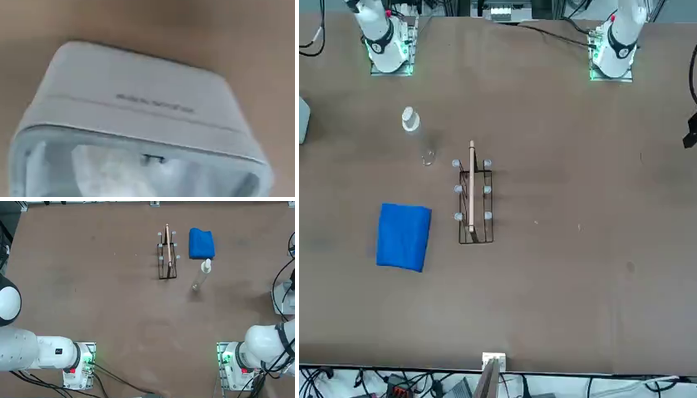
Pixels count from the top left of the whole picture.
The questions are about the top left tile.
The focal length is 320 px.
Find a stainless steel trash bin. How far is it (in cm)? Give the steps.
Pixel: (134, 111)
Edge pixels: (10, 186), (270, 186)
Apparent span = 270 - 10 = 260 px
Actual span ≈ 14.5 cm
Depth = focal length * actual span / apparent span = 320 * 14.5 / 260 = 17.8 cm
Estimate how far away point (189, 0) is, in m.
0.233
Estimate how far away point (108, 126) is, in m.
0.164
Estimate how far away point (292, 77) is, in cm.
27.9
